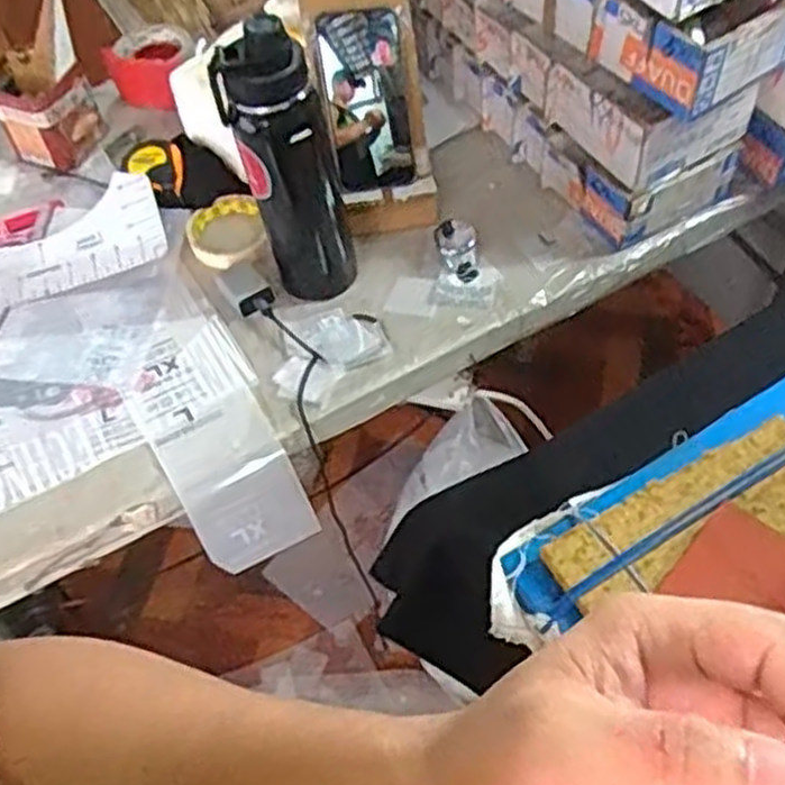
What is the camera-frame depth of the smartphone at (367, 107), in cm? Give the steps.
Edges: (354, 11), (380, 189)
Physical size across the view ≈ 17.3 cm
Size in pixels = √((380 − 354)² + (189 − 11)²) = 180 px
Focal length ≈ 870 px
Depth = focal length × physical size / size in pixels = 870 × 17.3 / 180 = 83.6 cm
